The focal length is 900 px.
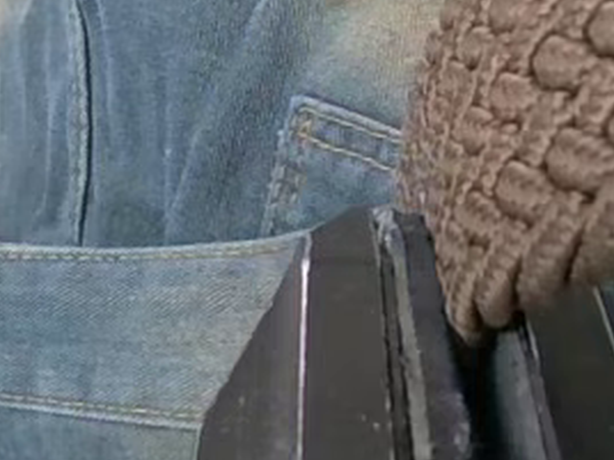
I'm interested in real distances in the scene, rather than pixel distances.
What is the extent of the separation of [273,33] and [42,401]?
11.2cm

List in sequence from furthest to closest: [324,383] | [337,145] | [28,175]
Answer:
[28,175] → [337,145] → [324,383]

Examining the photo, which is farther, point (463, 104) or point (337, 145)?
point (337, 145)

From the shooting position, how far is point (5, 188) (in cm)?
31.1

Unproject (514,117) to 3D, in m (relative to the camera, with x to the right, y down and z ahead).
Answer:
(0.016, -0.009, 0.067)

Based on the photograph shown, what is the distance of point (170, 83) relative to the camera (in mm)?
232

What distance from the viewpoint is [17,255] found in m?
0.246

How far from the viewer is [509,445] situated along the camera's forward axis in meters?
0.062

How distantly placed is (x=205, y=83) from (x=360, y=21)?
0.048 metres

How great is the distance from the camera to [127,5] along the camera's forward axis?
24.5 centimetres

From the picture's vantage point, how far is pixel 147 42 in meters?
0.239

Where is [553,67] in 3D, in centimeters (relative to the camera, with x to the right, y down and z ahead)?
(1.8, -1.2, 6.5)

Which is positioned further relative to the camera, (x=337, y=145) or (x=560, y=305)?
(x=337, y=145)

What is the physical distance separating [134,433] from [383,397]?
0.166 meters

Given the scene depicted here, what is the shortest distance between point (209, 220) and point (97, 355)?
0.149 ft

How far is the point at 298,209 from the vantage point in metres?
0.196

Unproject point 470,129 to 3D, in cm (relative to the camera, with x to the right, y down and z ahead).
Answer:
(1.3, -0.8, 7.2)

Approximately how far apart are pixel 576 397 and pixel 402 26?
131mm

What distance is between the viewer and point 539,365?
0.063 metres

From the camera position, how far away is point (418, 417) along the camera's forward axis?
6.2 cm

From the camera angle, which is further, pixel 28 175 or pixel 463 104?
pixel 28 175

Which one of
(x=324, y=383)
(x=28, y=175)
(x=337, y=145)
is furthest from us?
(x=28, y=175)
